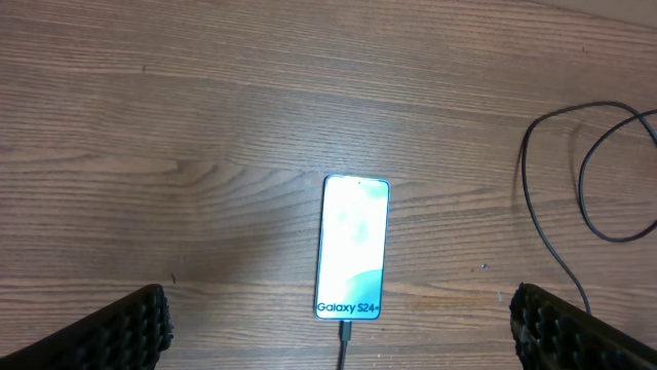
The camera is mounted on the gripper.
Q: Find: distance between gripper tips and the phone near (356,195). I need it in millimeters.
A: 281
